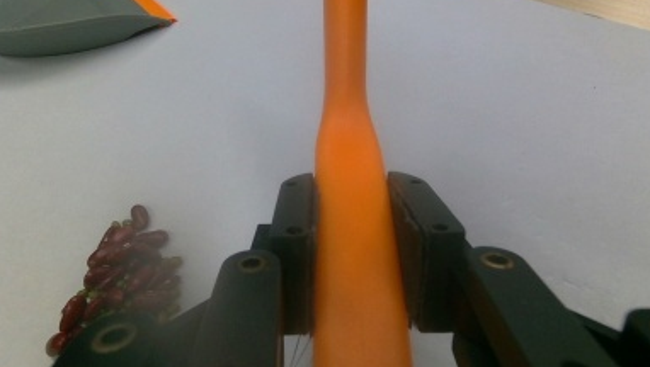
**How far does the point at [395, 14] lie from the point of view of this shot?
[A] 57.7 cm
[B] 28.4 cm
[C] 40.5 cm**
[B]

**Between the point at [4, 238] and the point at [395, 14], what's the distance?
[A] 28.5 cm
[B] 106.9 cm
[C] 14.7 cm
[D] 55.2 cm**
[A]

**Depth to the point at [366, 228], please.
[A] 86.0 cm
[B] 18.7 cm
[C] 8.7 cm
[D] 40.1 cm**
[C]

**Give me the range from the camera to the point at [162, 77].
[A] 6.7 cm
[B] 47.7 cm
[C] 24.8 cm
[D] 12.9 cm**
[C]

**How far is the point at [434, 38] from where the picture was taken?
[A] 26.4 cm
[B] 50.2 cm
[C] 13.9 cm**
[A]

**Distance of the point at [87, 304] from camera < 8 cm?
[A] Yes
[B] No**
[B]

